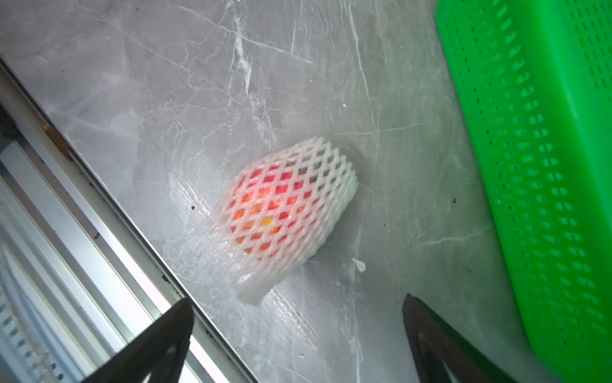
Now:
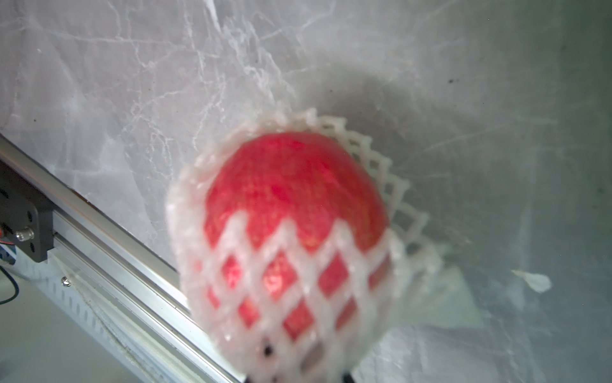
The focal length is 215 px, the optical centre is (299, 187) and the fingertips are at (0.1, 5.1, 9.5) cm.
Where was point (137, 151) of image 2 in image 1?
[153, 128]
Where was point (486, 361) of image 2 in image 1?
[333, 314]
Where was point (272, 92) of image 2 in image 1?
[263, 133]
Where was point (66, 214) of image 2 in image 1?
[28, 145]
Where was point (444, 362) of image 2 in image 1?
[315, 311]
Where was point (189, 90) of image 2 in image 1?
[214, 111]
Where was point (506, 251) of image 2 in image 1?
[351, 246]
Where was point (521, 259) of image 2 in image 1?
[356, 252]
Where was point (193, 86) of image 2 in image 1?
[218, 110]
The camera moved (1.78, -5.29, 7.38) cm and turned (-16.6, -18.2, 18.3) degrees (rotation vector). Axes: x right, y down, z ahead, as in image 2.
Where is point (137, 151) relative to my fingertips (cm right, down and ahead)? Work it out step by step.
Same point in image 1: (153, 128)
Lens distortion: small
Corrected for the turn = (153, 128) rotated by (16.6, 18.2, -18.3) degrees = (210, 108)
Shift in x = 210 − 137 = 73 px
Pixels from centre = 210 − 299 = -89 px
Depth = (focal length × move right − pixels from centre × move ahead) ÷ shift = (215 × 1.78 − (-89) × 7.38) ÷ 73 = (382.7 − (-656.82)) ÷ 73 = 1039.52 ÷ 73 = 14.2 cm
Right of the camera ≈ -10.7 cm
Down from the camera ≈ -2.2 cm
From the fingertips = (right, down, depth) − fingertips = (-10.7, -2.2, 14.2) − (0.1, 5.1, 9.5) = (-10.8, -7.3, 4.7) cm
Between the fingers? no
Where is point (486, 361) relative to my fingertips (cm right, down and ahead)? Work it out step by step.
Same point in image 1: (333, 314)
Lens distortion: small
Corrected for the turn = (333, 314) rotated by (16.6, 18.2, -18.3) degrees = (431, 224)
Shift in y = 224 − 361 = -137 px
Pixels from centre = 224 − 187 = 37 px
Depth = (focal length × move down − pixels from centre × move ahead) ÷ shift = (215 × (-5.29) − 37 × 7.38) ÷ (-137) = (-1137.35 − 273.06) ÷ (-137) = -1410.41 ÷ (-137) = 10.3 cm
Right of the camera ≈ 9.0 cm
Down from the camera ≈ 7.8 cm
From the fingertips = (right, down, depth) − fingertips = (9.0, 7.8, 10.3) − (0.1, 5.1, 9.5) = (8.9, 2.7, 0.8) cm
Between the fingers? no
